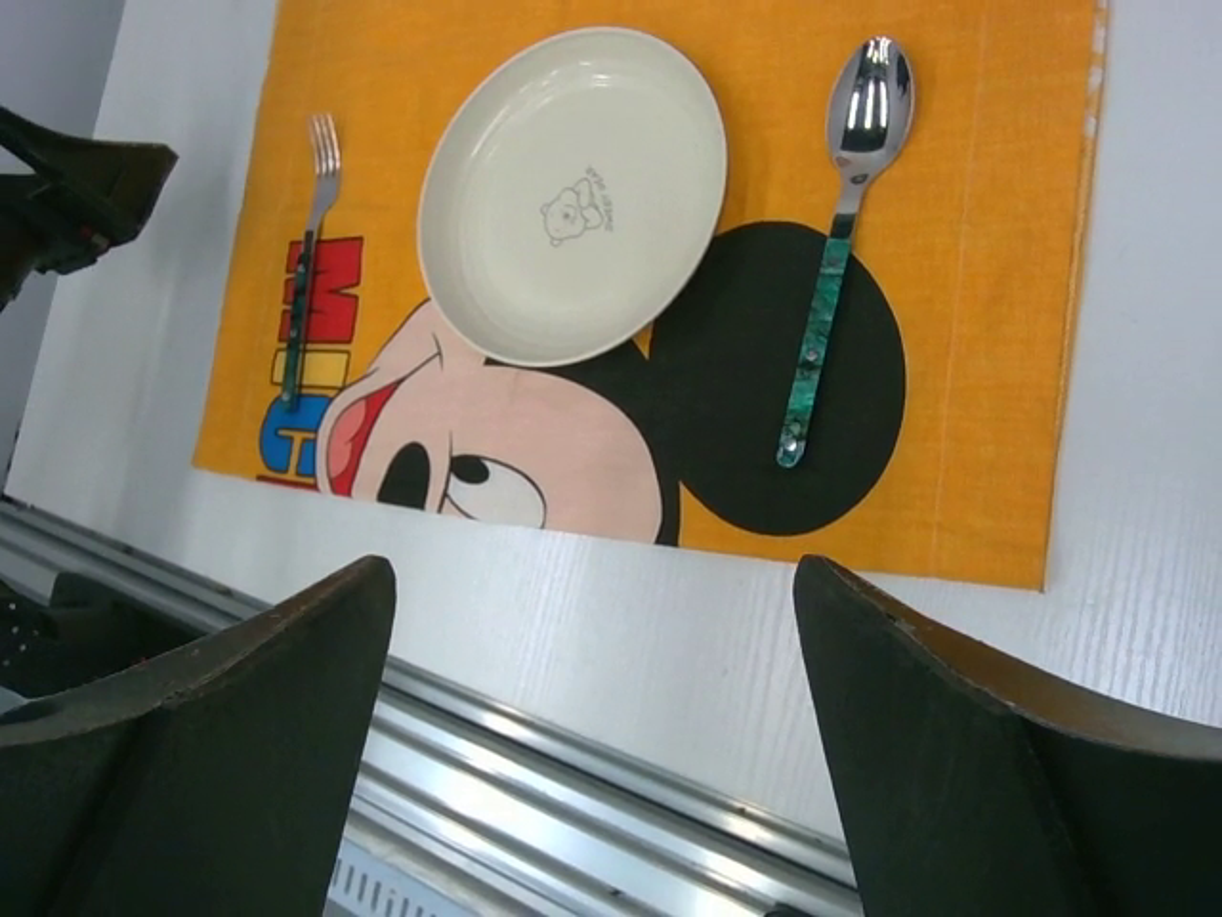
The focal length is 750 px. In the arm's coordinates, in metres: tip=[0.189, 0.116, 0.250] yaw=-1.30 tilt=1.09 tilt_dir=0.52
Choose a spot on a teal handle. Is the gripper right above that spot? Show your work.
Teal handle: at (791, 447)
Where the gripper would land: (808, 579)
Offset right in the picture ~ -0.005 m
Offset up in the picture ~ 0.065 m
Picture right, in the arm's axes = (cos(yaw), sin(yaw)) = (cos(-1.30), sin(-1.30)) = (0.267, -0.964)
Picture up, in the arm's axes = (-sin(yaw), cos(yaw)) = (0.964, 0.267)
Move = offset right * picture right + offset up * picture up = -0.005 * (0.267, -0.964) + 0.065 * (0.964, 0.267) = (0.061, 0.022) m
Goal = tip + move = (0.189, 0.116) + (0.061, 0.022) = (0.250, 0.138) m
Length of the move = sqrt(0.061**2 + 0.022**2) = 0.065 m
Lined up (within 0.02 m)? 0.065 >= 0.02, so no
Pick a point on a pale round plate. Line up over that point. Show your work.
Pale round plate: at (575, 182)
Where the gripper would land: (808, 579)
Offset right in the picture ~ -0.126 m
Offset up in the picture ~ 0.234 m
Picture right, in the arm's axes = (cos(yaw), sin(yaw)) = (cos(-1.30), sin(-1.30)) = (0.267, -0.964)
Picture up, in the arm's axes = (-sin(yaw), cos(yaw)) = (0.964, 0.267)
Move = offset right * picture right + offset up * picture up = -0.126 * (0.267, -0.964) + 0.234 * (0.964, 0.267) = (0.192, 0.184) m
Goal = tip + move = (0.189, 0.116) + (0.192, 0.184) = (0.381, 0.300) m
Length of the move = sqrt(0.192**2 + 0.184**2) = 0.266 m
Already lined up (within 0.02 m)? 0.266 >= 0.02, so no
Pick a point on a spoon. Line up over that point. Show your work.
Spoon: at (871, 96)
Where the gripper would land: (808, 579)
Offset right in the picture ~ 0.045 m
Offset up in the picture ~ 0.227 m
Picture right, in the arm's axes = (cos(yaw), sin(yaw)) = (cos(-1.30), sin(-1.30)) = (0.267, -0.964)
Picture up, in the arm's axes = (-sin(yaw), cos(yaw)) = (0.964, 0.267)
Move = offset right * picture right + offset up * picture up = 0.045 * (0.267, -0.964) + 0.227 * (0.964, 0.267) = (0.231, 0.017) m
Goal = tip + move = (0.189, 0.116) + (0.231, 0.017) = (0.420, 0.133) m
Length of the move = sqrt(0.231**2 + 0.017**2) = 0.232 m
Already lined up (within 0.02 m)? 0.232 >= 0.02, so no
